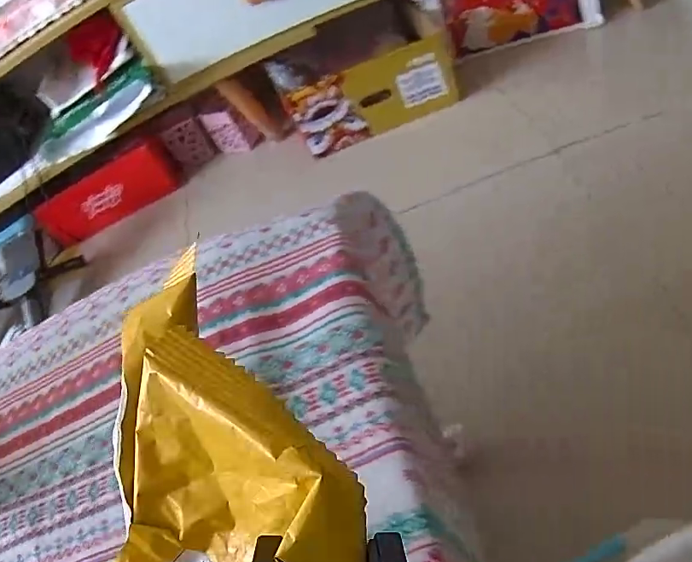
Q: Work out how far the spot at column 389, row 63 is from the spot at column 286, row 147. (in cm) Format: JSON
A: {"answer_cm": 25.9}
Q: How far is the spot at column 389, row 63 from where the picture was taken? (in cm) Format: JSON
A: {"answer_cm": 101.5}
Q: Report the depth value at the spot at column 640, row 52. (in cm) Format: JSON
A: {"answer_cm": 102.0}
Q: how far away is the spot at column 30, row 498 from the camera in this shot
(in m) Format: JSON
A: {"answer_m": 0.367}
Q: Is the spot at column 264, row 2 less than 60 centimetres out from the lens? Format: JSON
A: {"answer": false}
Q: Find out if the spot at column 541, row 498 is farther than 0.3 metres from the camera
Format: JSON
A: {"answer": true}
